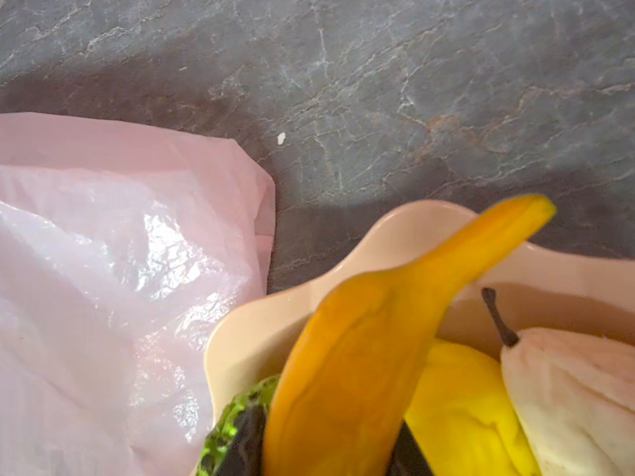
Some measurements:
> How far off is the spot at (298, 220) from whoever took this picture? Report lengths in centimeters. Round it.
~23 centimeters
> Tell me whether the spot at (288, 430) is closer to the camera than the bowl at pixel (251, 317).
yes
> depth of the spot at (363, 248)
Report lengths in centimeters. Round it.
~16 centimeters
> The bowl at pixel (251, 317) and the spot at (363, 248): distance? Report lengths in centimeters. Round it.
~6 centimeters
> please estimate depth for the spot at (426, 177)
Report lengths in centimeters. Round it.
~21 centimeters
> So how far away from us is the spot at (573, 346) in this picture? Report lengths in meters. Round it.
~0.12 meters
